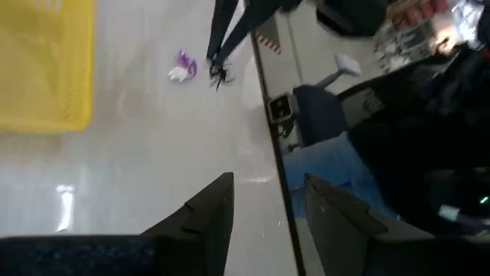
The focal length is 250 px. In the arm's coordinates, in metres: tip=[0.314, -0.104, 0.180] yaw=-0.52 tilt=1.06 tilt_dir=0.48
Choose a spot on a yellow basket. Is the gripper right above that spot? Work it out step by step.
Yellow basket: at (47, 26)
Going straight down, the gripper lands at: (122, 228)
Error right in the image ≈ -0.110 m
Error up in the image ≈ 0.171 m
Image right, in the arm's axes = (cos(yaw), sin(yaw)) = (cos(-0.52), sin(-0.52)) = (0.868, -0.497)
Image up, in the arm's axes = (-sin(yaw), cos(yaw)) = (0.497, 0.868)
Move = error right × image right + error up × image up = -0.110 × (0.868, -0.497) + 0.171 × (0.497, 0.868) = (-0.010, 0.203) m
Goal = tip + move = (0.314, -0.104) + (-0.010, 0.203) = (0.304, 0.099) m
Length of the move = √((-0.010)² + 0.203²) = 0.203 m
Lined up (within 0.02 m)? 0.203 ≥ 0.02, so no
